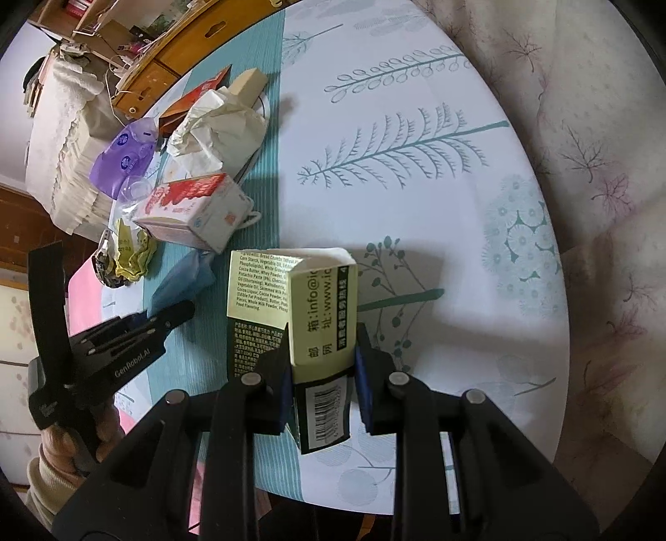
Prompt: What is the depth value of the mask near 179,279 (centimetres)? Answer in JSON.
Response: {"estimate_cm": 17.8}

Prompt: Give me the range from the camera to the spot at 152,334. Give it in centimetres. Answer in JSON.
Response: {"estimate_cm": 14.3}

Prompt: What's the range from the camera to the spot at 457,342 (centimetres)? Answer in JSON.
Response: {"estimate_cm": 11.6}

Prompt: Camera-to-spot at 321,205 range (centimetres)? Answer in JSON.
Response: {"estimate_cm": 16.5}

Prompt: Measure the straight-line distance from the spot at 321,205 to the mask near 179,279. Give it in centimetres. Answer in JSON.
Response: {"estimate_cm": 12.5}

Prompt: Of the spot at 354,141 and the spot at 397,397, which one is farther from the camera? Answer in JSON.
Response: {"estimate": "spot at 354,141"}

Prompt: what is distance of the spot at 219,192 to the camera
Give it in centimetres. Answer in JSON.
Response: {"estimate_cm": 16.6}

